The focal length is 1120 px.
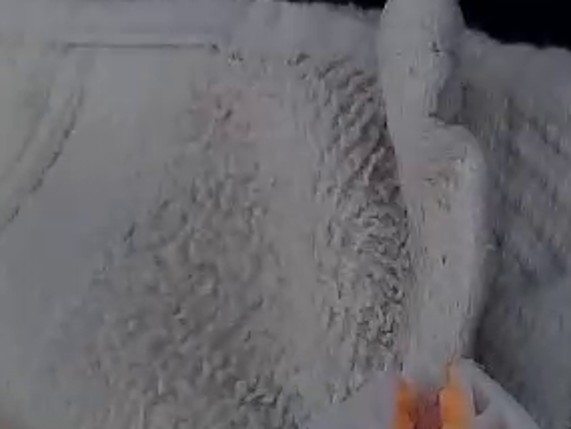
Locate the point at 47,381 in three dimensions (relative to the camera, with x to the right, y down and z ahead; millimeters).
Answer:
(-39, 27, 173)

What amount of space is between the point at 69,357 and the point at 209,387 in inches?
1.03

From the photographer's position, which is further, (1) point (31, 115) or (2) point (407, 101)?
(1) point (31, 115)

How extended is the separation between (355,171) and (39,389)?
2.53 inches

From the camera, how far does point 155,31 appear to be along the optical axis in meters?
0.177

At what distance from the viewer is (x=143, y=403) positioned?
6.43 inches

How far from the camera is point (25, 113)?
0.188 meters

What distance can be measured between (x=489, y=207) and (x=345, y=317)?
0.026m

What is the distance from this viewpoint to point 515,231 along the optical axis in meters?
0.140

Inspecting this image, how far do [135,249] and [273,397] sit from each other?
3.4 centimetres

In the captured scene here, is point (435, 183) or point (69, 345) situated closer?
point (435, 183)

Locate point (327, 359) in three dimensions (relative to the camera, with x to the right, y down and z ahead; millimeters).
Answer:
(6, 20, 150)

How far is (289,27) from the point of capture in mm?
164

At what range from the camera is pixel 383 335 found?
5.71 inches

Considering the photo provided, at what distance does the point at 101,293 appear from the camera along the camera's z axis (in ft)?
0.563

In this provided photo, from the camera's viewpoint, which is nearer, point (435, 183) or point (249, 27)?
point (435, 183)

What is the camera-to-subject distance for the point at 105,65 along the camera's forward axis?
0.182m

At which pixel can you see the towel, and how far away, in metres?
(197, 253), 0.166 metres
